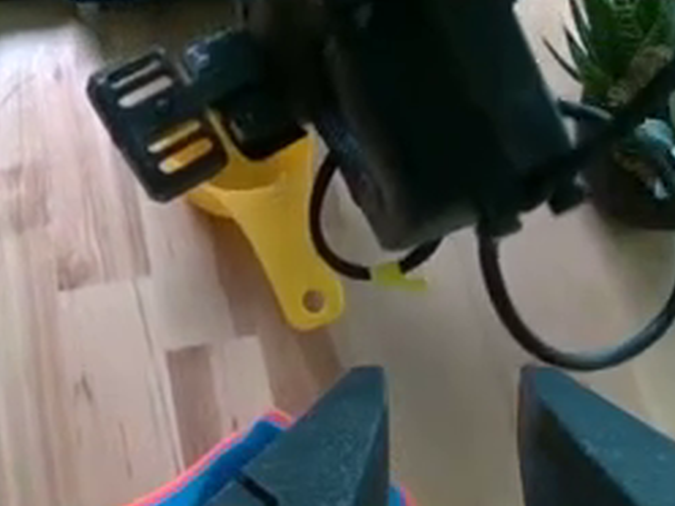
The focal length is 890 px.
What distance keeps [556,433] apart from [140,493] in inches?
13.11

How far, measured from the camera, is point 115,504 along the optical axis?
0.387 m

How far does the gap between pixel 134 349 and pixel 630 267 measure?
0.845ft

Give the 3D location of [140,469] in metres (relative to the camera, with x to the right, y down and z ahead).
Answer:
(-0.087, 0.096, 0.395)

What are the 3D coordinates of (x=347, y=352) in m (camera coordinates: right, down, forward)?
(0.005, 0.048, 0.428)

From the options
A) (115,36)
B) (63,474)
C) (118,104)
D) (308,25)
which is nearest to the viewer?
(308,25)

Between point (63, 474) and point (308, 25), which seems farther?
point (63, 474)

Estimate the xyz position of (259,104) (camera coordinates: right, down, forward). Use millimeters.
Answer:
(-30, -59, 355)

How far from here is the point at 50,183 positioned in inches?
17.77

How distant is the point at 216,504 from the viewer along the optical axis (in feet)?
0.229

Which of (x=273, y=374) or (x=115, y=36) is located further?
(x=115, y=36)

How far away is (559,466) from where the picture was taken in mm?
87

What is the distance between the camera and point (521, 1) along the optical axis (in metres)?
0.539

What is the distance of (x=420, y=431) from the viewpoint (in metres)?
0.415

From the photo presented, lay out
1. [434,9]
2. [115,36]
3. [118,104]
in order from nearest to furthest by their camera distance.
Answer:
[434,9], [118,104], [115,36]

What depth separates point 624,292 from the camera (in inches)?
18.04

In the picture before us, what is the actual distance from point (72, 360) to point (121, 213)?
7.9 cm

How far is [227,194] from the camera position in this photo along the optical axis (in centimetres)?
41.4

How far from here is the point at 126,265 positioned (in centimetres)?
43.6

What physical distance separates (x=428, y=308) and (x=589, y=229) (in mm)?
103

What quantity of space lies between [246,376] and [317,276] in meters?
0.058

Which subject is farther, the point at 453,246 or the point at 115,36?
the point at 115,36

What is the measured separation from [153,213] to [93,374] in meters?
0.087
